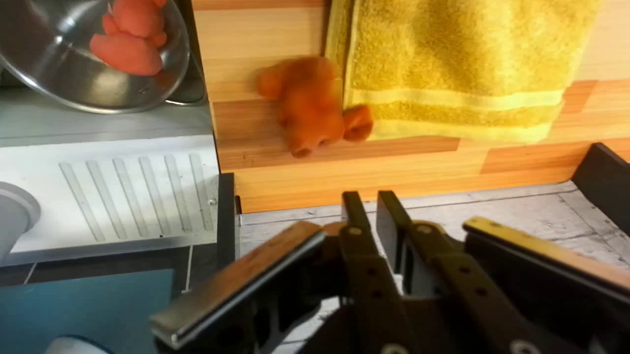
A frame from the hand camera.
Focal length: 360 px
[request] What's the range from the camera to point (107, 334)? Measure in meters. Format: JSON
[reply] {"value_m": 0.237}
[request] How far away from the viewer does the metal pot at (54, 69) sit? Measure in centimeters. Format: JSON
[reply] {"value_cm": 27.0}
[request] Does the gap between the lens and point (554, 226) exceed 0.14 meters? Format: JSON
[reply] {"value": true}
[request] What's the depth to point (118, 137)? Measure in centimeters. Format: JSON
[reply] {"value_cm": 26.2}
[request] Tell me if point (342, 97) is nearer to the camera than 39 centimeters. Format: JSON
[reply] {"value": true}
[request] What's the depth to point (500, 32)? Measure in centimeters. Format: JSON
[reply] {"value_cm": 22.9}
